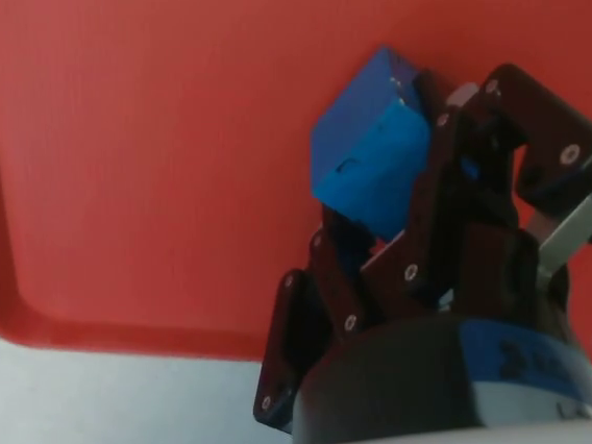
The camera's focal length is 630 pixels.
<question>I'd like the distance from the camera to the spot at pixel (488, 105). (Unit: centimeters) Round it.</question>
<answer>19 cm</answer>
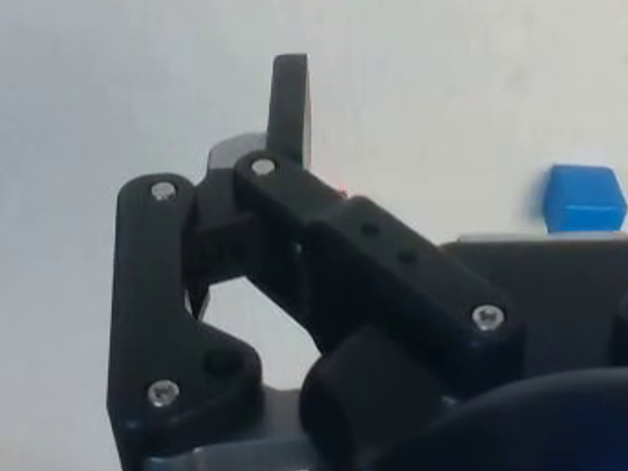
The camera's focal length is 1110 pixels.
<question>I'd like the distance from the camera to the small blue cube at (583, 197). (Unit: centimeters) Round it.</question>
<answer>52 cm</answer>
